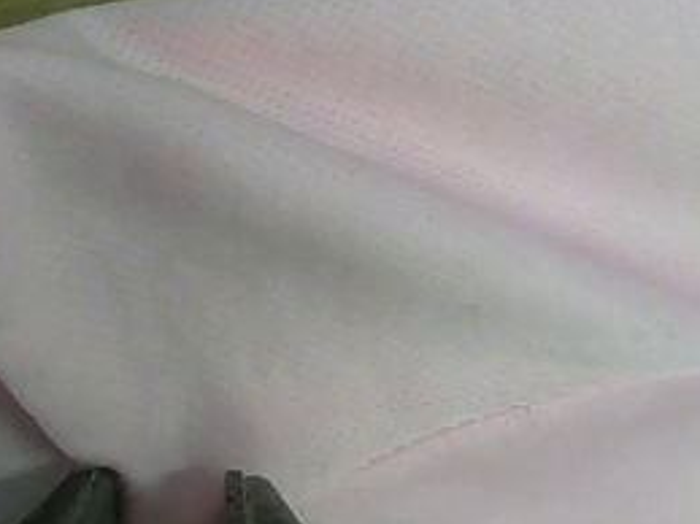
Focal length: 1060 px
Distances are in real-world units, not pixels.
the spot at pixel 28,390 distance from the spot at pixel 66,66 - 0.042 m
the spot at pixel 212,352 depth estimate - 0.145 m
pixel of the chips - Can't see any chips
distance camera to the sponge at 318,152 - Sponge not found
pink shirt in view - Yes
